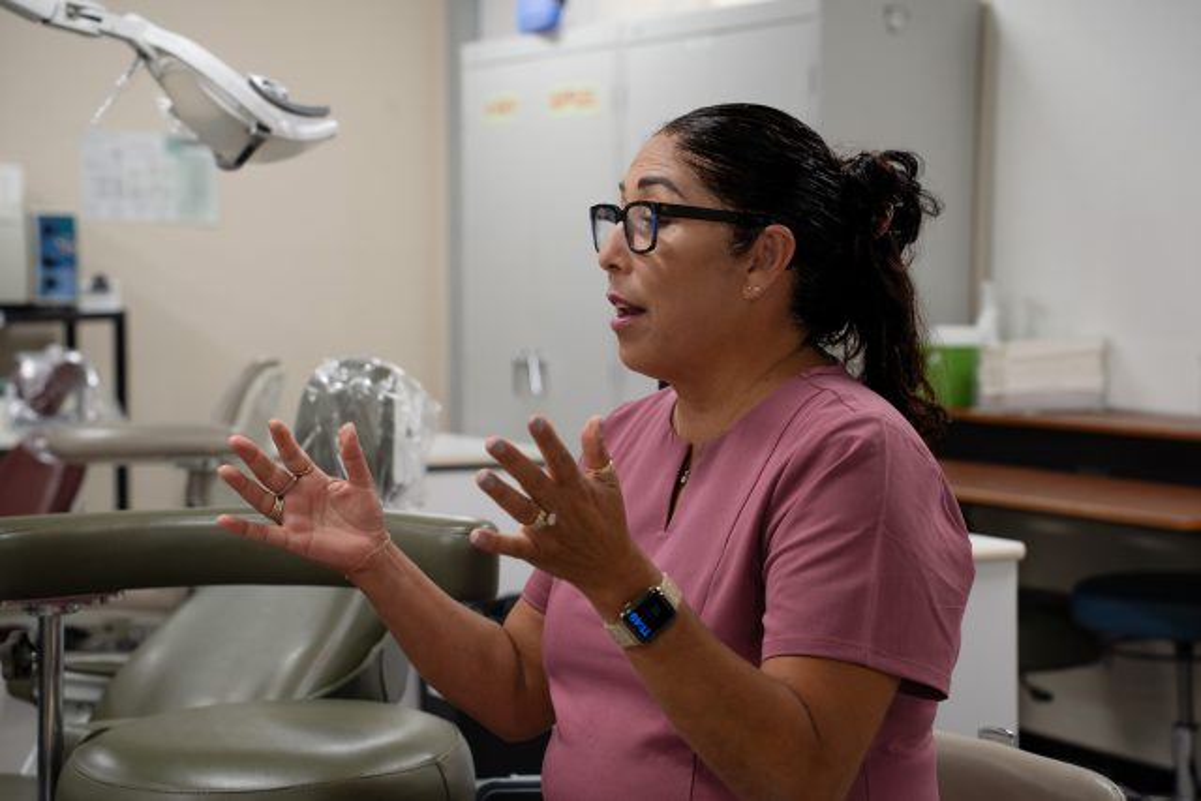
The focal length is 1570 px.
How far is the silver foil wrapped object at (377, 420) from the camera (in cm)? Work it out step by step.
Opposite edges: (385, 360), (386, 505)
True size ≈ 19.5 cm
Size in pixels = √((386 - 385)² + (505 - 360)²) = 145 px
Depth = focal length · true size / size in pixels = 1570 · 19.5 / 145 = 211.1 cm
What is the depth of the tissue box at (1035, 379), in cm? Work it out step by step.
Opposite edges: (977, 374), (1108, 374)
True size ≈ 32.4 cm
Size in pixels = 1108 - 977 = 131 px
Depth = focal length · true size / size in pixels = 1570 · 32.4 / 131 = 388.3 cm
